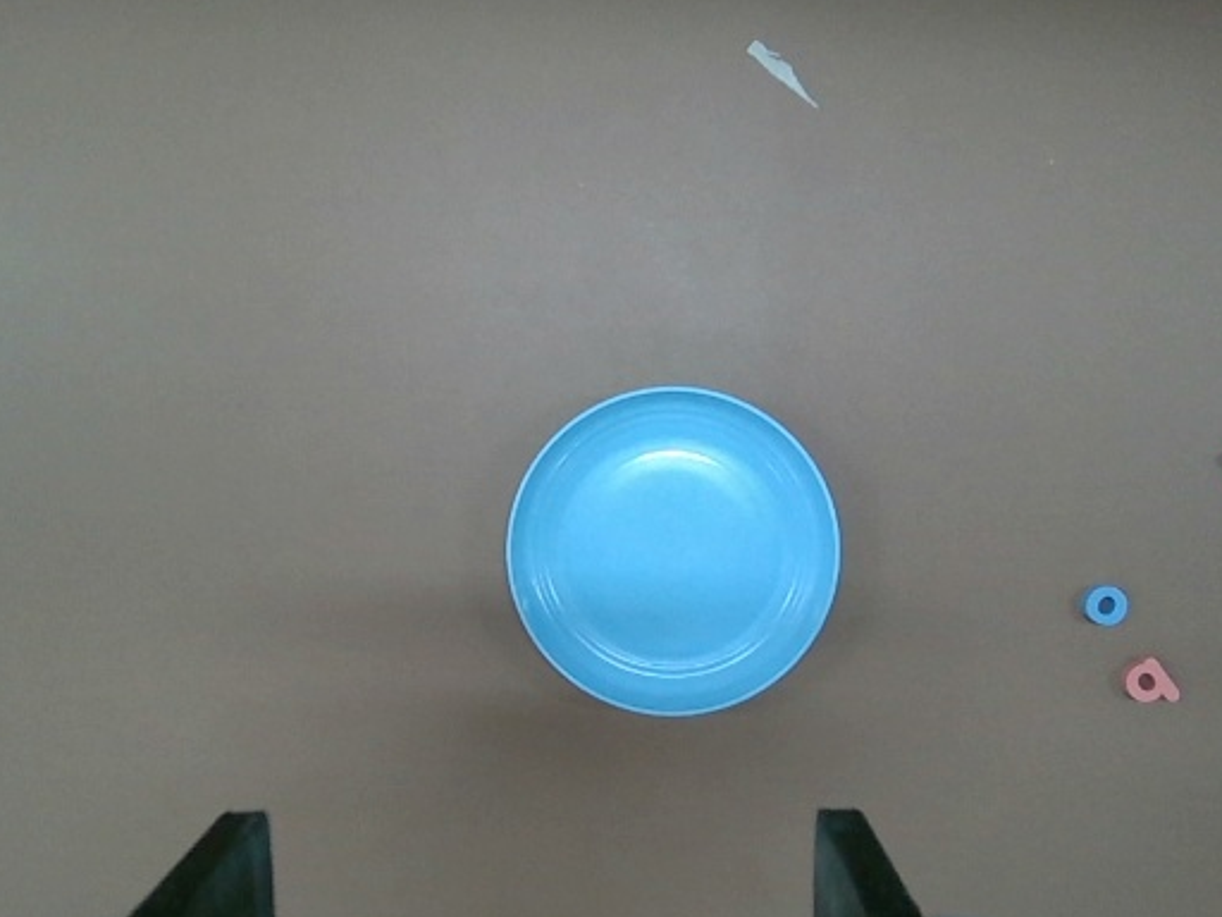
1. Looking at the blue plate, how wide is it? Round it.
8 inches.
